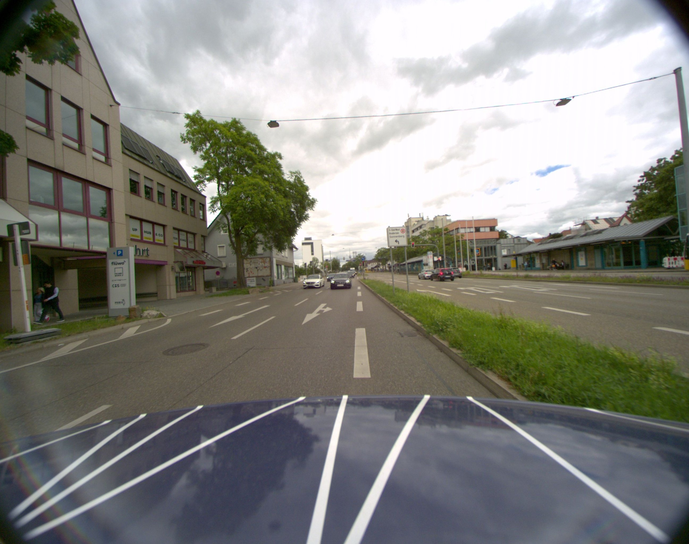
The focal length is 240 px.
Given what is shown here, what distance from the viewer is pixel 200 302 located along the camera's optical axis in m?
16.8

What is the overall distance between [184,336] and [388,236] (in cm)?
950

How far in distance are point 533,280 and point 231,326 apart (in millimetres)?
22728

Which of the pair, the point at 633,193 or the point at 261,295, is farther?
the point at 633,193

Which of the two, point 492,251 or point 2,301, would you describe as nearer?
point 2,301

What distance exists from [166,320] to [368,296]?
9716mm

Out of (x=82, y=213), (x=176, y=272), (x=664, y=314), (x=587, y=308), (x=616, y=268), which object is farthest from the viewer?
(x=616, y=268)

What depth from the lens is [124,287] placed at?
10.2m

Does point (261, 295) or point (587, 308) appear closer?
point (587, 308)

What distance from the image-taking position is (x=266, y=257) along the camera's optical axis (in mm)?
32298

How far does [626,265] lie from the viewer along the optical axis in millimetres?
25141

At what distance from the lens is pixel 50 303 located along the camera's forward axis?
10.2m

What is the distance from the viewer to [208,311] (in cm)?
1192

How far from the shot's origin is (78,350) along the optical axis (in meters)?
5.97

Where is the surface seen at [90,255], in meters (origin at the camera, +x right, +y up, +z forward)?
(-12.23, 0.94, 11.59)

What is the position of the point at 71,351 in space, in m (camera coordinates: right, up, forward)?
(-6.68, -1.88, 5.89)

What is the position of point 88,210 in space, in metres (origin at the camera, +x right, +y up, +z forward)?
(-11.93, 2.97, 11.20)

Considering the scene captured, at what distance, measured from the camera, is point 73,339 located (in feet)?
22.0

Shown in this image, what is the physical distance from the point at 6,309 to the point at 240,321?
801 cm

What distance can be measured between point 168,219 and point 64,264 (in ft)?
27.4

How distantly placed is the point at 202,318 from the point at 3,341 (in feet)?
16.3

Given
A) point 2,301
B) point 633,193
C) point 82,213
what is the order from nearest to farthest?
point 2,301
point 82,213
point 633,193

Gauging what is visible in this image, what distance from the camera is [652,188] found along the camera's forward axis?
4164 centimetres
